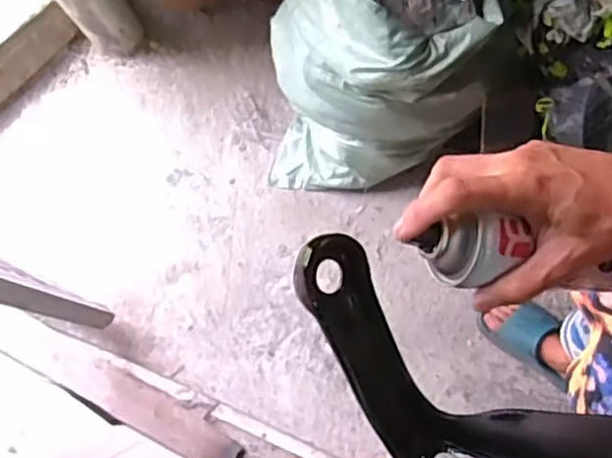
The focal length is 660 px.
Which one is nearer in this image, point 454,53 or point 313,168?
point 454,53

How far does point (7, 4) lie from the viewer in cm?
151.5

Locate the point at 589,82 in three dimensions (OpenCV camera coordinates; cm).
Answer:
(49.2, -25.5, 109.1)

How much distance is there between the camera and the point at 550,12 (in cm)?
106.0

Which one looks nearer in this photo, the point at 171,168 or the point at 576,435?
the point at 576,435

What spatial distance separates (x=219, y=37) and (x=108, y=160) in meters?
0.389

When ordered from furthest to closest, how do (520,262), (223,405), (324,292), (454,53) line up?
(223,405) > (454,53) > (324,292) > (520,262)

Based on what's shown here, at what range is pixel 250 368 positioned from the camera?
1462mm

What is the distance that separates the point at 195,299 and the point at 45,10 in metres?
0.711

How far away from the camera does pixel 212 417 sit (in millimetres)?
1438

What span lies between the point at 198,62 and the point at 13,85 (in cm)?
42.0

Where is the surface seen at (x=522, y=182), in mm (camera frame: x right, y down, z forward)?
(121, -26, 355)

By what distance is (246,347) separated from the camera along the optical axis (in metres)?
1.472

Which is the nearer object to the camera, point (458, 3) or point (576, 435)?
point (576, 435)

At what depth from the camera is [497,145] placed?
125.8 cm

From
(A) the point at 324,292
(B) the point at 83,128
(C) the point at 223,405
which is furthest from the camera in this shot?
(B) the point at 83,128

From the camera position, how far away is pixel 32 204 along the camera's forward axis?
1629mm

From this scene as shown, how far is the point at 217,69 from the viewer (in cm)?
160.4

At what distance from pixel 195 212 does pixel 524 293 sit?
1.242m

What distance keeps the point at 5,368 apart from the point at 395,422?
3.750 feet

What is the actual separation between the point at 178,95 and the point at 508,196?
135.0 cm

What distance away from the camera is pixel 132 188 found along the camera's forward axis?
158.5 cm

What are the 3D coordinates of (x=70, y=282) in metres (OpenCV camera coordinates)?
(-0.504, 0.115, 1.537)
